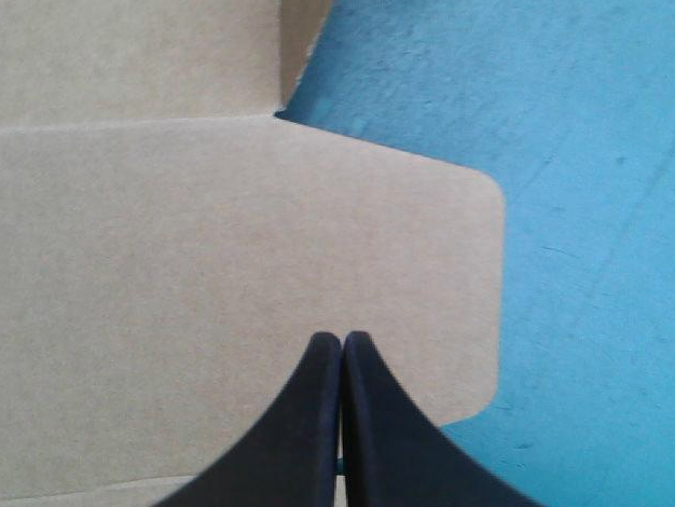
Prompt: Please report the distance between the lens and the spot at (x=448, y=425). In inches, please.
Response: I'd say 11.1 inches.

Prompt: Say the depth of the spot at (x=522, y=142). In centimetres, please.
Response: About 26.8 centimetres from the camera.

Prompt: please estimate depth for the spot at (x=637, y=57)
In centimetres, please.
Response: Depth: 26.4 centimetres.

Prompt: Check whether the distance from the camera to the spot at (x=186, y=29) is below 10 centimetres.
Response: Nope

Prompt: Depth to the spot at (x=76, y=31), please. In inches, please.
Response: The camera is 9.5 inches from the spot at (x=76, y=31).

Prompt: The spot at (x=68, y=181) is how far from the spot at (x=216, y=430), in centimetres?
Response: Straight line: 14.2 centimetres.

